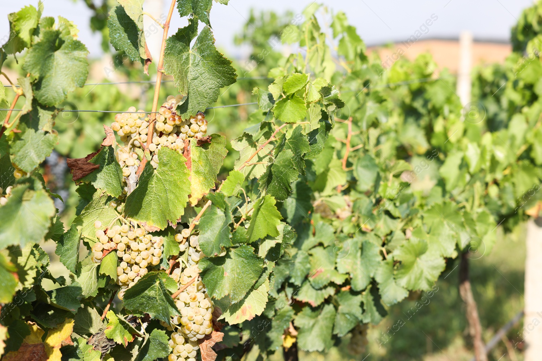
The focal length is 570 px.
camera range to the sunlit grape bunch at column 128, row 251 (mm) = 754
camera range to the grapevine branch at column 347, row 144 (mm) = 1193
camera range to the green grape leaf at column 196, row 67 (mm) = 755
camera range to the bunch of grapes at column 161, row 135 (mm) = 793
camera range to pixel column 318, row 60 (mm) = 1200
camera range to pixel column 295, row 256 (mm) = 1014
